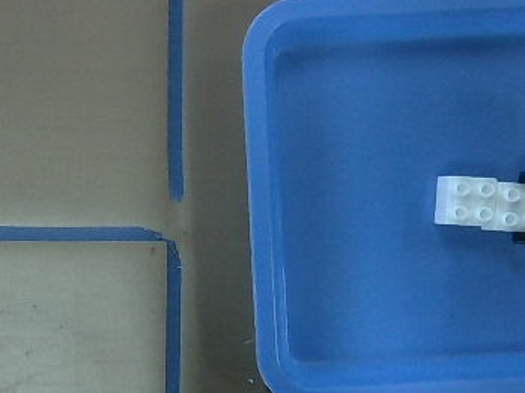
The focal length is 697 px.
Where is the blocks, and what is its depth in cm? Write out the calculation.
Pixel: (480, 202)
Edges: (487, 228), (492, 178)
Span in pixels = √((492 − 487)² + (228 − 178)²) = 50 px
True span ≈ 3.3 cm
Distance = focal length × true span ÷ span in pixels = 697 × 3.3 ÷ 50 = 46.0 cm
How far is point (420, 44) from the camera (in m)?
0.47
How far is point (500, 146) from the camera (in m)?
0.47
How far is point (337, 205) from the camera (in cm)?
47.8
